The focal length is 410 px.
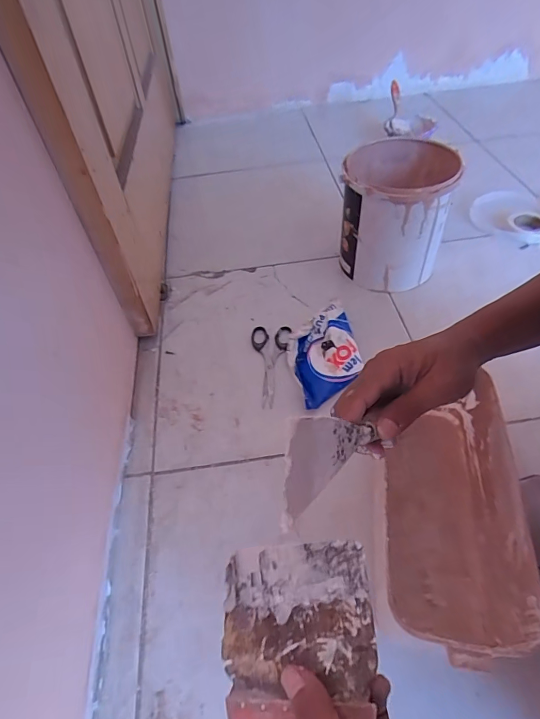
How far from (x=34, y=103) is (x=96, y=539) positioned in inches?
23.42

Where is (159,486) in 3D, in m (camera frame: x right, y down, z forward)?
(-0.140, 0.161, 0.513)

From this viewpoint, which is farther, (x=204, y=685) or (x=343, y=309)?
(x=343, y=309)

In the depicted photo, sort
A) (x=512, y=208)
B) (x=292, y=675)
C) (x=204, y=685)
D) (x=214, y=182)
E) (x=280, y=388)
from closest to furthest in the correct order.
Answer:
(x=292, y=675) → (x=204, y=685) → (x=280, y=388) → (x=512, y=208) → (x=214, y=182)

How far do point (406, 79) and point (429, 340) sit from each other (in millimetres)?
1240

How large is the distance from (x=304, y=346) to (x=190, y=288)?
10.51 inches

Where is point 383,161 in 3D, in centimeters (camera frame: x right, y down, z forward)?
(19.6, -34.1, 69.7)

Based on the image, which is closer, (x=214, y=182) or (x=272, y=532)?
(x=272, y=532)

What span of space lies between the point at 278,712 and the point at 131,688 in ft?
0.73

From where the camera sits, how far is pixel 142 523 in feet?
1.58

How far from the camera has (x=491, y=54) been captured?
121.3cm

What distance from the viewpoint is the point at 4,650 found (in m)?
0.54

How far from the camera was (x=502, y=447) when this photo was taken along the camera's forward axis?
1.347 feet

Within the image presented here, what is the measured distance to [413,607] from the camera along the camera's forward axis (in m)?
0.41

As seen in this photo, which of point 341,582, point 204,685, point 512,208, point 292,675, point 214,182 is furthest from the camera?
point 214,182

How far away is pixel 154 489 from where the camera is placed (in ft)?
1.67

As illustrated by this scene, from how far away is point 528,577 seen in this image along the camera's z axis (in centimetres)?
33.9

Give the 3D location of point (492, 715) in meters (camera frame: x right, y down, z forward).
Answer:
(0.202, 0.323, 0.367)

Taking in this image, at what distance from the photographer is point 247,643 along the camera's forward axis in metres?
0.27

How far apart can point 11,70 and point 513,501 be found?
2.031 ft

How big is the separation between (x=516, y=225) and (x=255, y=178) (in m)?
0.59

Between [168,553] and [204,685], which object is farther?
[168,553]

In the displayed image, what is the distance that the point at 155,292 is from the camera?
2.346 feet
